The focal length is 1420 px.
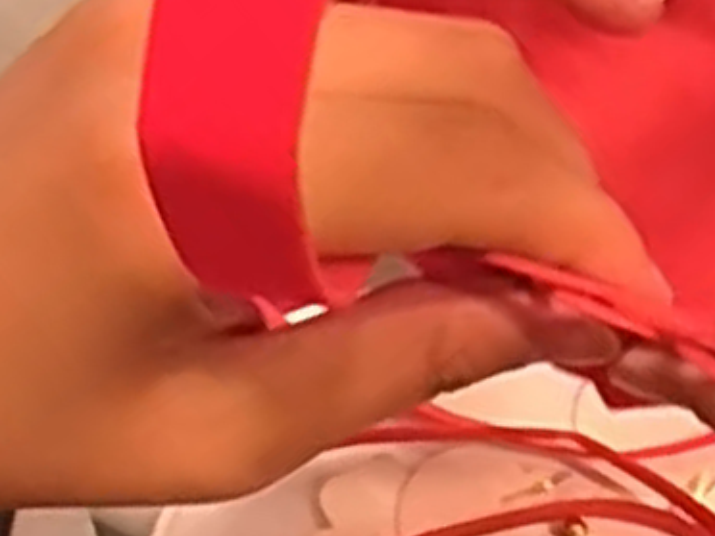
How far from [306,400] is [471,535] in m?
0.21

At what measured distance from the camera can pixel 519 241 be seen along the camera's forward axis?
0.19 meters

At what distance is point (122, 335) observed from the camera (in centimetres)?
18.4

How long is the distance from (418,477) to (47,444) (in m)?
0.23

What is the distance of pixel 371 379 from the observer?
20.1 centimetres

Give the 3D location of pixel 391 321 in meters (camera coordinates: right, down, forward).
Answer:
(0.005, 0.008, 0.203)

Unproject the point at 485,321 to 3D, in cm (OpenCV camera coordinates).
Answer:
(1.8, 0.8, 20.3)

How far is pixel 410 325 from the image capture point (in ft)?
0.67

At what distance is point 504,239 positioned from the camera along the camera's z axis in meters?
0.19

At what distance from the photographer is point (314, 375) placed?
20.0cm

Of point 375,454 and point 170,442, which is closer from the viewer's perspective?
point 170,442

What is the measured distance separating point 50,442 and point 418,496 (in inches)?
9.15

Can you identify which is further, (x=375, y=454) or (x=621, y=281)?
(x=375, y=454)

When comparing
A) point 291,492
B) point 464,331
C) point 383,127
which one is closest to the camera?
point 383,127

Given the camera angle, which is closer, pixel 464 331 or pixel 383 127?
pixel 383 127

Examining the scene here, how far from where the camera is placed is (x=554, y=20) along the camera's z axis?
0.28 m

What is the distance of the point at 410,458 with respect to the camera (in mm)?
417

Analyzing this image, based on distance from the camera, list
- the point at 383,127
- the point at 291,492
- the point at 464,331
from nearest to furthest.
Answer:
the point at 383,127, the point at 464,331, the point at 291,492

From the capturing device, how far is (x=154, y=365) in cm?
18.9

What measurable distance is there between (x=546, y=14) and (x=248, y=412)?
0.12m

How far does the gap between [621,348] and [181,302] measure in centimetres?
6.5

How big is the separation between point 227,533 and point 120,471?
0.21m

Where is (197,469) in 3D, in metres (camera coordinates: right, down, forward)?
(-0.023, 0.029, 0.200)
